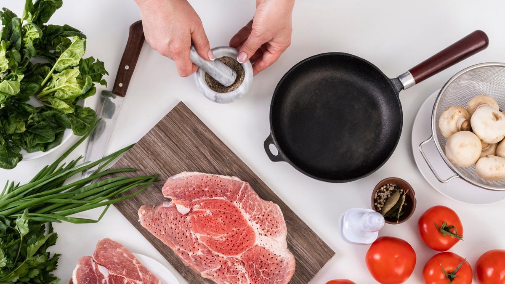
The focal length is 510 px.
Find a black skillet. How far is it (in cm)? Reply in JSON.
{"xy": [347, 110], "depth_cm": 79.1}
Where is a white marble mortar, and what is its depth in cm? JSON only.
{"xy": [225, 95], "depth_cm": 75.2}
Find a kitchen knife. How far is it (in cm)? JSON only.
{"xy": [113, 98], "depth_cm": 79.2}
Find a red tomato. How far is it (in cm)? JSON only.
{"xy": [449, 269], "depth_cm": 76.0}
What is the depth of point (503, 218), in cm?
80.5
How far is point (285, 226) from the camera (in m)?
0.780
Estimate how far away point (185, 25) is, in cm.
68.7
